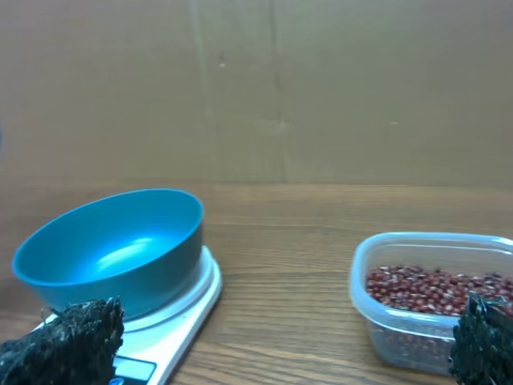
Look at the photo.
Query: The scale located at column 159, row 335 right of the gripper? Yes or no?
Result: no
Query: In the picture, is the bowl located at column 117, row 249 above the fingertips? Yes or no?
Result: Yes.
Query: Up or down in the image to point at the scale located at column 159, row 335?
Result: Down from the camera's view.
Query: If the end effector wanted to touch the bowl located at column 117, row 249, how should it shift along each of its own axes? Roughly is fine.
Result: Move 205mm to the left, 155mm down and 260mm forward.
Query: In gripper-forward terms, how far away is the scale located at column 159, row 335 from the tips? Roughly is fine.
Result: 157mm from the fingertips.
